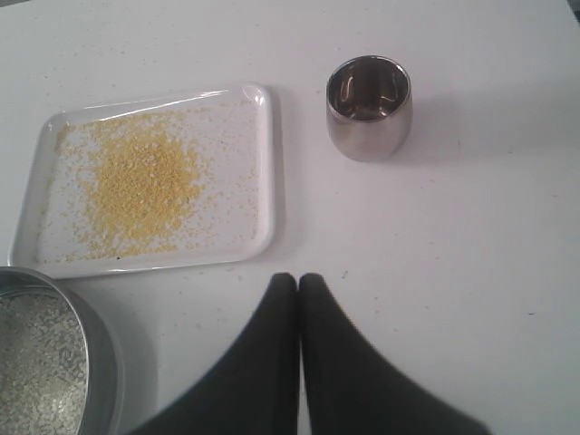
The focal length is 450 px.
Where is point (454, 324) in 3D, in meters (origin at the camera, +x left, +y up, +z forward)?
(-0.130, -0.098, 0.353)

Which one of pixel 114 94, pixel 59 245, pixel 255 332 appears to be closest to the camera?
pixel 255 332

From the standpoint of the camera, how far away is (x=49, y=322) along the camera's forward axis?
1.350 feet

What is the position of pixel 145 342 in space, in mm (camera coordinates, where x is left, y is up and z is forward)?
(125, -123, 392)

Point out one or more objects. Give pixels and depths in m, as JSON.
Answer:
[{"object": "white tray", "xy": [263, 162], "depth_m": 0.448}, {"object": "cup", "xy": [368, 105], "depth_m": 0.427}]

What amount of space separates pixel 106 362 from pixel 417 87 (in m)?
0.38

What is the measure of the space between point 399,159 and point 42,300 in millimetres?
360

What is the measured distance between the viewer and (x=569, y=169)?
0.39 metres

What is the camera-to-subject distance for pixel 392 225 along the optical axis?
1.305 ft

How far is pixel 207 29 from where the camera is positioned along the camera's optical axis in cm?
54.9

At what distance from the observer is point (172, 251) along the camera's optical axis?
1.388 feet

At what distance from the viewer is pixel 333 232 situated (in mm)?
405

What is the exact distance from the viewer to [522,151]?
406 mm

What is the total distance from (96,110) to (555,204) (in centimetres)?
47.9

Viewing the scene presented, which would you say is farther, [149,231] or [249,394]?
[149,231]

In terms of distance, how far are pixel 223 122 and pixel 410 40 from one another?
22.0 centimetres

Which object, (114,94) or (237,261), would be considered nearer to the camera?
(237,261)

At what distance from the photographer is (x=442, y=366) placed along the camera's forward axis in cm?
34.2
